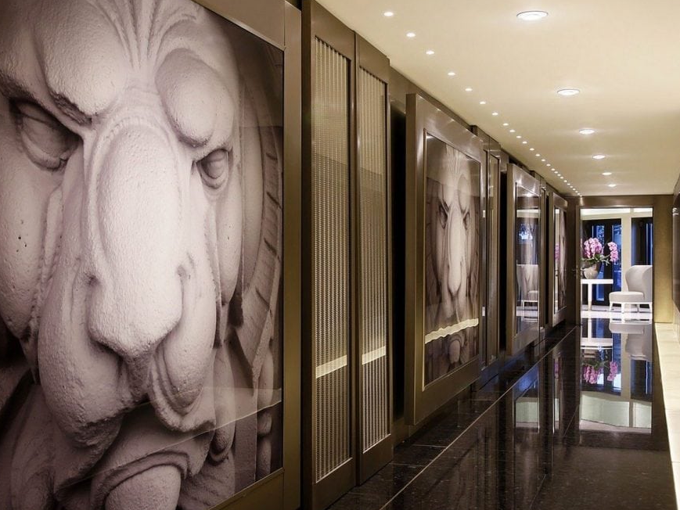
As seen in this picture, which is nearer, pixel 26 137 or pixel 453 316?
pixel 26 137

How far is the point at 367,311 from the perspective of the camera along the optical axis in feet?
17.2

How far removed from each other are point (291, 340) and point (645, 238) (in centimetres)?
2368

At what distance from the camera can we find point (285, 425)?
4.16 metres

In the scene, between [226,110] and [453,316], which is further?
[453,316]

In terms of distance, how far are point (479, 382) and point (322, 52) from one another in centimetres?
569

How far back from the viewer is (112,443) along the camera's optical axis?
2726 millimetres

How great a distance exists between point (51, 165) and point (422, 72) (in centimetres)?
445

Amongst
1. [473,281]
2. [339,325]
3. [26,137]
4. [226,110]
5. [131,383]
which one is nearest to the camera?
[26,137]

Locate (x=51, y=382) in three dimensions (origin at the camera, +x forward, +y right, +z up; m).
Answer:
(2.44, -0.92, -0.41)

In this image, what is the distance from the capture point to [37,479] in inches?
94.8

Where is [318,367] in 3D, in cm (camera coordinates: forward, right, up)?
(449, -13, -66)

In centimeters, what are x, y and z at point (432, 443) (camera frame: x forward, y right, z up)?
(628, 75, -154)

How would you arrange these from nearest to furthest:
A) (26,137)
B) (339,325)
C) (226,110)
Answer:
(26,137) < (226,110) < (339,325)

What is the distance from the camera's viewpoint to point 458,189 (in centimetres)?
745

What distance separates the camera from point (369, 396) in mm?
5281

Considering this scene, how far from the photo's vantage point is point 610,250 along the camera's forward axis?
25746 millimetres

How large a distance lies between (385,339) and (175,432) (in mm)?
2660

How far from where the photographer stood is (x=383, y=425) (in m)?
5.55

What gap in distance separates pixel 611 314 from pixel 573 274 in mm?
3889

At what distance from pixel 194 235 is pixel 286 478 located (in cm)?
162

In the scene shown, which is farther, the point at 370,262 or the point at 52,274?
the point at 370,262

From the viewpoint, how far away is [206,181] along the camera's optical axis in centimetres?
335
